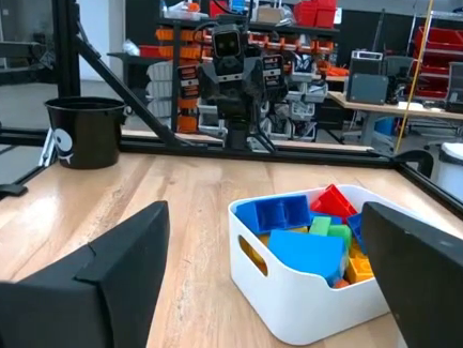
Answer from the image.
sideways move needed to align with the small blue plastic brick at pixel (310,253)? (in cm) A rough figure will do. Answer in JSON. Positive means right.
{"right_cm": 5}
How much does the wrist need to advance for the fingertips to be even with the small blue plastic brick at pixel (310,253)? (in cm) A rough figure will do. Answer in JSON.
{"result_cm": 15}
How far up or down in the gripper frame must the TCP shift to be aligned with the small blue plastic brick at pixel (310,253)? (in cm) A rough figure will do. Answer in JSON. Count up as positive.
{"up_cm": -12}
